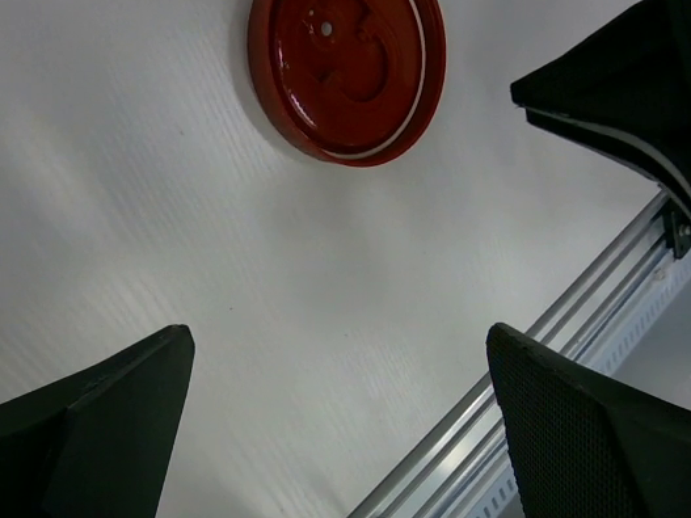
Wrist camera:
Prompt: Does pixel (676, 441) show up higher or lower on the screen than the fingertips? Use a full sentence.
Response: Pixel (676, 441) is lower in the picture.

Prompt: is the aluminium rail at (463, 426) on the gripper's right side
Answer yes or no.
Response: yes

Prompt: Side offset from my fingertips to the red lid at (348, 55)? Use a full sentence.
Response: The horizontal offset in the image from the tool tip to the red lid at (348, 55) is 0.6 cm right.

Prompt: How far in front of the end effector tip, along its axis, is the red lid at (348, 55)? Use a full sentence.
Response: The approach depth from the fingertips to the red lid at (348, 55) is about 18.2 cm.

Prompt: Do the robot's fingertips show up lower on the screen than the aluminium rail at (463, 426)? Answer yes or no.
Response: No.

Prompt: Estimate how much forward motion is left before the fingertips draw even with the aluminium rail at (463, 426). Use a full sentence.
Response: Measured along the approach axis, the fingertips are short of the aluminium rail at (463, 426) by 8.6 cm.

